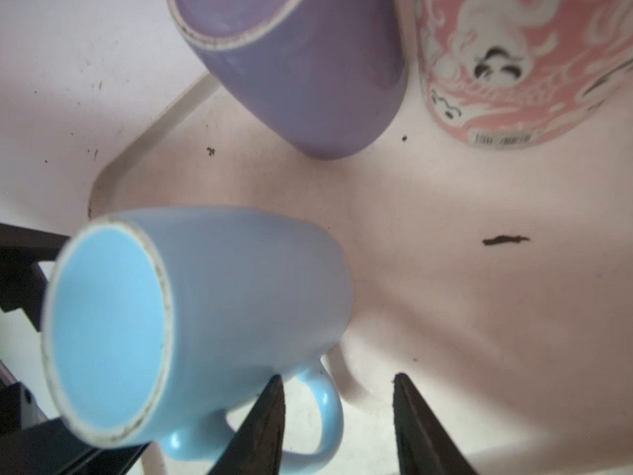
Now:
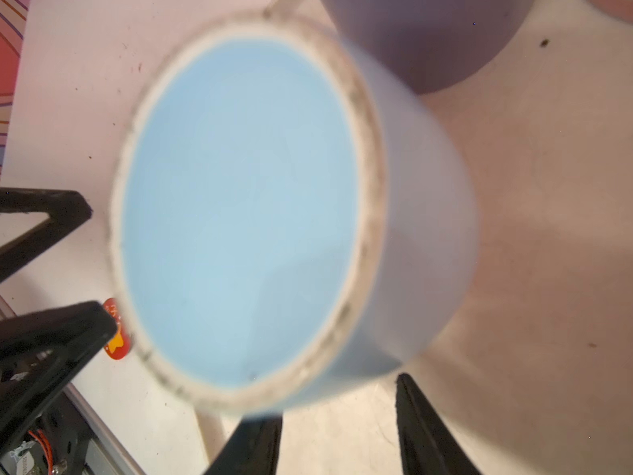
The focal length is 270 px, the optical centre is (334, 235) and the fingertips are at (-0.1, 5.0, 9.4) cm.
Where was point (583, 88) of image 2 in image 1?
[423, 175]
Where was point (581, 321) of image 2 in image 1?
[410, 342]
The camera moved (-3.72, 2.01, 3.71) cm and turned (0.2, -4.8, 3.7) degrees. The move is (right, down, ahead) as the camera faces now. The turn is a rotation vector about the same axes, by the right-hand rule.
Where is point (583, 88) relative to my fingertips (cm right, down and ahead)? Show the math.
Match in image 1: (423, 175)
Lens distortion: small
With the camera's turn undone = (423, 175) rotated by (-0.2, 4.8, -3.7) degrees = (445, 168)
Disparity in x = 445 − 583 = -138 px
Pixels from centre = 445 − 334 = 111 px
Depth = (focal length × move right − pixels from centre × move ahead) / disparity = (270 × (-3.72) − 111 × 3.71) / (-138) = (-1004.4 − 411.81) / (-138) = -1416.21 / (-138) = 10.3 cm
Right of the camera ≈ 9.6 cm
Down from the camera ≈ -5.3 cm
From the fingertips = (right, down, depth) − fingertips = (9.6, -5.3, 10.3) − (-0.1, 5.0, 9.4) = (9.7, -10.3, 0.9) cm
Between the fingers? no
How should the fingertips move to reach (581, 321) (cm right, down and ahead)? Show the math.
Match in image 1: (410, 342)
Lens distortion: small
With the camera's turn undone = (410, 342) rotated by (-0.2, 4.8, -3.7) degrees = (442, 340)
Disparity in x = 442 − 581 = -139 px
Pixels from centre = 442 − 334 = 108 px
Depth = (focal length × move right − pixels from centre × move ahead) / disparity = (270 × (-3.72) − 108 × 3.71) / (-139) = (-1004.4 − 400.68) / (-139) = -1405.08 / (-139) = 10.1 cm
Right of the camera ≈ 9.3 cm
Down from the camera ≈ 3.0 cm
From the fingertips = (right, down, depth) − fingertips = (9.3, 3.0, 10.1) − (-0.1, 5.0, 9.4) = (9.4, -2.0, 0.7) cm
Between the fingers? no
